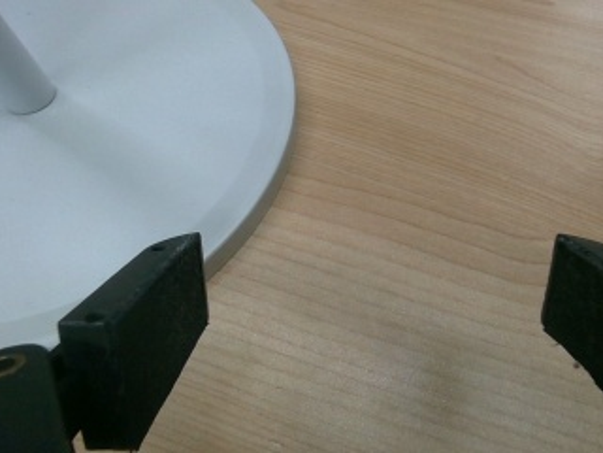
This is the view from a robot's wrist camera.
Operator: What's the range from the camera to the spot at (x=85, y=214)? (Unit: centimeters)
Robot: 14.3 cm.
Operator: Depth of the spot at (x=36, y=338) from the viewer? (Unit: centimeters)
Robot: 12.2 cm.
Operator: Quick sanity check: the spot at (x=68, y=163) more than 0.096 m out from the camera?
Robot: Yes.
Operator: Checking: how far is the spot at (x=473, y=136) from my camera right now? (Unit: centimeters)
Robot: 16.6 cm.
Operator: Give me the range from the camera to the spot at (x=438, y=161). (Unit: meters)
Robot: 0.160 m.
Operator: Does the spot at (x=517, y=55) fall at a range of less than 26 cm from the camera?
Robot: Yes.
